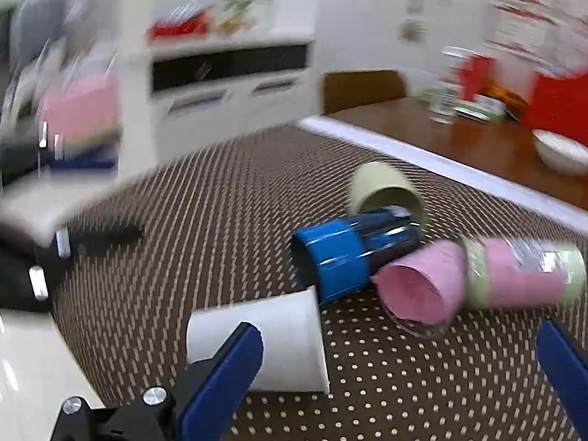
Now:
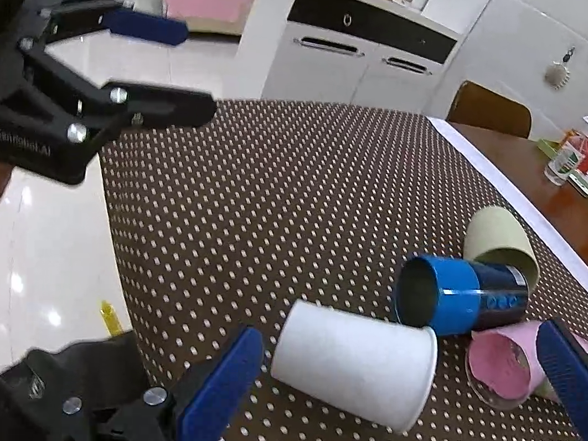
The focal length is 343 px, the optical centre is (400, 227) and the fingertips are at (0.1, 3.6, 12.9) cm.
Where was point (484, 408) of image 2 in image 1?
[423, 343]
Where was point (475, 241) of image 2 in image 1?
[352, 200]
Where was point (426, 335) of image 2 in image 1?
[302, 299]
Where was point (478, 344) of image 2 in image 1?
[390, 286]
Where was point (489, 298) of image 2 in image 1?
[372, 240]
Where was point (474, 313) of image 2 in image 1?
[362, 259]
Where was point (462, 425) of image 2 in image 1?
[405, 367]
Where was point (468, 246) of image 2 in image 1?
[350, 208]
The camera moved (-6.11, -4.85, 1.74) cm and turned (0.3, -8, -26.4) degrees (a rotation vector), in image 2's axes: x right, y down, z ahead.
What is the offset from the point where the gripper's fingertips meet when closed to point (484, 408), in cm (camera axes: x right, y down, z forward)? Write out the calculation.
In image 1: (423, 343)
Lens distortion: too large to triangulate
Depth by eye ≈ 25.6 cm
Right of the camera ≈ 7.2 cm
Down from the camera ≈ 15.5 cm
From the fingertips = (right, down, depth) - fingertips = (7.2, 15.5, 25.6) - (0.1, 3.6, 12.9) = (7.1, 11.9, 12.7) cm
Between the fingers? no
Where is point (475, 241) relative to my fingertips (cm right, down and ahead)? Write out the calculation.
In image 1: (352, 200)
Lens distortion: small
With the camera's turn undone = (352, 200) rotated by (-0.3, 8, 26.4) degrees = (415, 194)
Parallax in x = 415 - 475 = -60 px
Pixels from centre = 415 - 400 = 15 px
Depth = (focal length * move right - pixels from centre * move ahead) / parallax = (343 * (-6.11) - 15 * 1.74) / (-60) = (-2095.73 - 26.1) / (-60) = -2121.83 / (-60) = 35.4 cm
Right of the camera ≈ 8.0 cm
Down from the camera ≈ 1.6 cm
From the fingertips = (right, down, depth) - fingertips = (8.0, 1.6, 35.4) - (0.1, 3.6, 12.9) = (7.9, -2.0, 22.5) cm
Between the fingers? no
